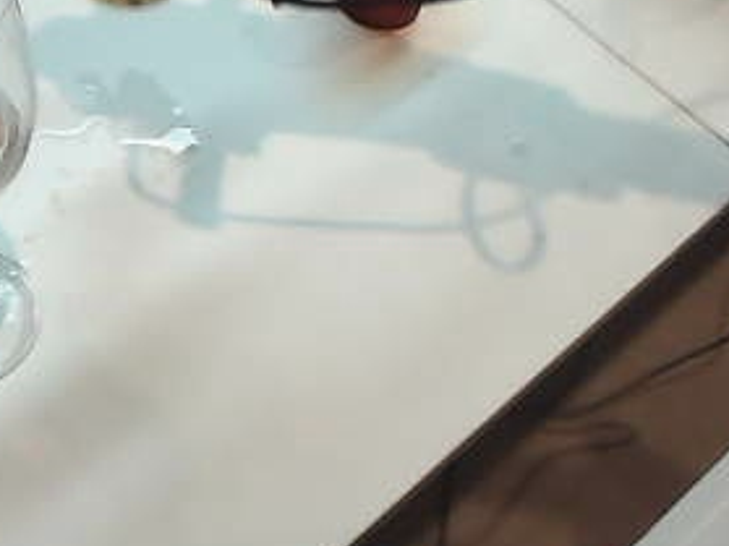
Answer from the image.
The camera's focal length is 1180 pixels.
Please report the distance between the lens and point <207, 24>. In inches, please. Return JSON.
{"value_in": 25.3}
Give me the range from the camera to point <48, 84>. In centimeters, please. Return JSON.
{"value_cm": 59.9}
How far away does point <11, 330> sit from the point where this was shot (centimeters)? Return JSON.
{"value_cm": 51.8}
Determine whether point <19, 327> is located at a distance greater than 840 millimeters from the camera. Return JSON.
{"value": false}
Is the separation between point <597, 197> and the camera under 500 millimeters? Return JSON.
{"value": false}
